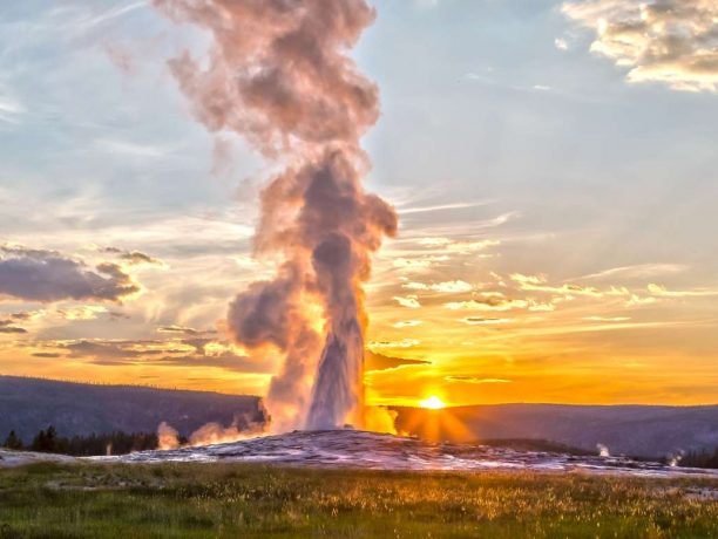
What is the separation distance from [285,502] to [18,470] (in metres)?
28.2

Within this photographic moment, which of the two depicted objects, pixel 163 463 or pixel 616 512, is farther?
pixel 163 463

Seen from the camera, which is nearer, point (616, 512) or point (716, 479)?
point (616, 512)

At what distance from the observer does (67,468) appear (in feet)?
162

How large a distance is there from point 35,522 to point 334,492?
41.4 ft

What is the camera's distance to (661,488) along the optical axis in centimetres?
4019

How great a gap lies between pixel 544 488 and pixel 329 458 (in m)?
34.8

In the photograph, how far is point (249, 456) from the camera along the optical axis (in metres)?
73.1

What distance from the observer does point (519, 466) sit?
64625 mm

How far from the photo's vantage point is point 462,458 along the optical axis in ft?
253

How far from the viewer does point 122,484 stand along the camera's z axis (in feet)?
118

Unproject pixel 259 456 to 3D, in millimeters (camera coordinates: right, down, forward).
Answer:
(-8872, 16747, 72938)

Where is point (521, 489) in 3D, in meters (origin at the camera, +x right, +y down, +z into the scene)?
(6.87, 9.30, 34.44)

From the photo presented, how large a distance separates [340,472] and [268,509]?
83.2 feet

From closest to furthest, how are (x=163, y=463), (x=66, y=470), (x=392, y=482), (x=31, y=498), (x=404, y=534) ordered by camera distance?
(x=404, y=534) < (x=31, y=498) < (x=392, y=482) < (x=66, y=470) < (x=163, y=463)

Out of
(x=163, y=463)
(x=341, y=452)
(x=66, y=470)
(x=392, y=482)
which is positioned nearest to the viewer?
(x=392, y=482)

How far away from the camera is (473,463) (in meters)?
69.1

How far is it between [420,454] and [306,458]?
512 inches

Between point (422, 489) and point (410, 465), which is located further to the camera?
point (410, 465)

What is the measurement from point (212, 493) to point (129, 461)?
39375 millimetres

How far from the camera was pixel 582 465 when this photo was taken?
68438 millimetres

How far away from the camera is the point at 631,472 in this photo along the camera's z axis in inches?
2501

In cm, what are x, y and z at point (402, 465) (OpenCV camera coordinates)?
(337, 1506, 6247)
